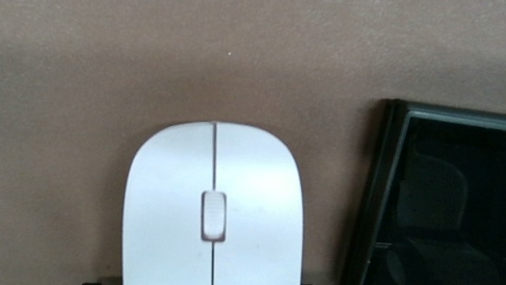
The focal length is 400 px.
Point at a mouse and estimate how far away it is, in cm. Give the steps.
Pixel: (212, 248)
Edge pixels: (122, 261), (300, 266)
Span in the image = √((300 - 122)² + (266 - 261)²) = 178 px
True span ≈ 5.5 cm
Depth = focal length · true span / span in the image = 400 · 5.5 / 178 = 12.4 cm
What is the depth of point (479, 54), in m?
0.130
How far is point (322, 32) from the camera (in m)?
0.128
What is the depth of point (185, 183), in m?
0.120
